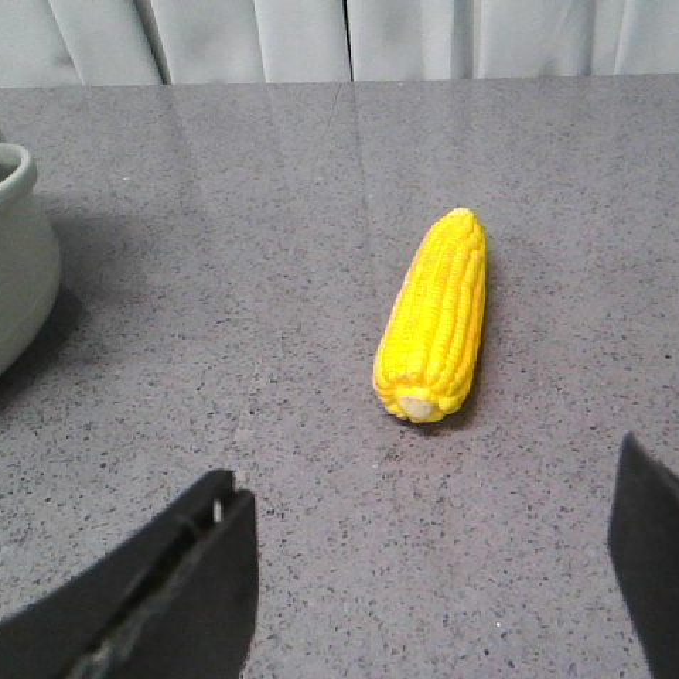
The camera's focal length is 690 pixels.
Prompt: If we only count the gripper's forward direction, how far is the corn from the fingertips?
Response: About 21 centimetres.

